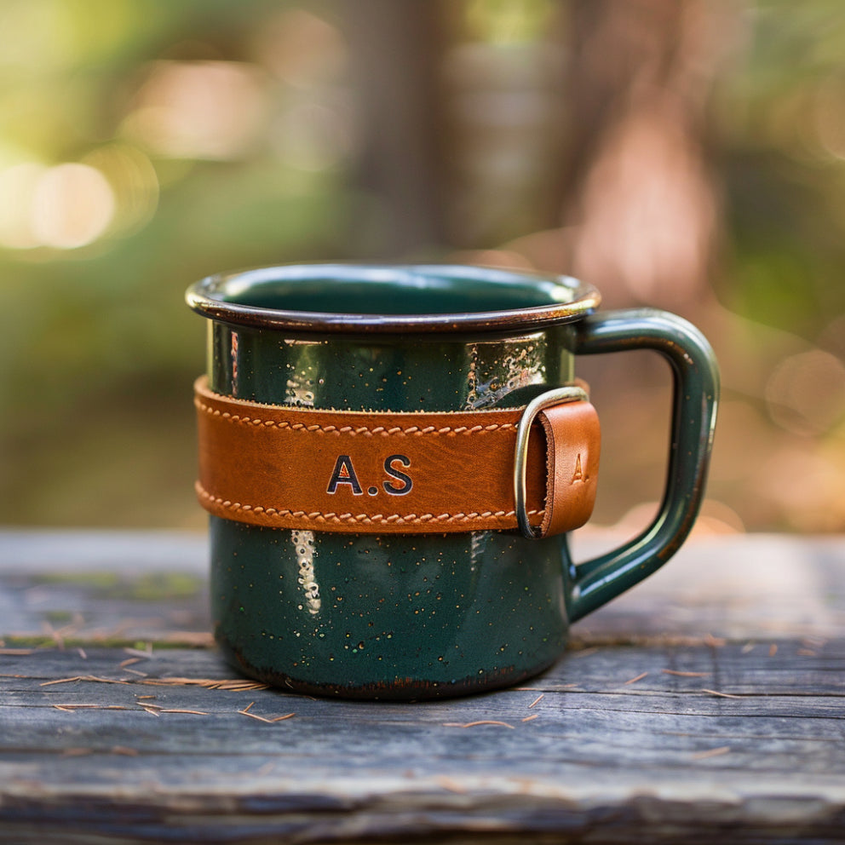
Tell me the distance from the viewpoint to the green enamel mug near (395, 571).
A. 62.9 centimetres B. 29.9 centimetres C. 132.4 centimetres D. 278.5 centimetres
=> B. 29.9 centimetres
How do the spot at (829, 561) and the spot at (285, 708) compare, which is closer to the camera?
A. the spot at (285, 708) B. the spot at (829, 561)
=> A. the spot at (285, 708)
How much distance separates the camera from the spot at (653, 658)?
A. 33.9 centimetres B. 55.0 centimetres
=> A. 33.9 centimetres
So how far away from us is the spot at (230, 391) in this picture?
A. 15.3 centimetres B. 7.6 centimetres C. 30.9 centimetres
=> C. 30.9 centimetres
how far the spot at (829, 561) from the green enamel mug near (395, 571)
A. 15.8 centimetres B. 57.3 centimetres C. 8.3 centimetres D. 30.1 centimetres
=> A. 15.8 centimetres
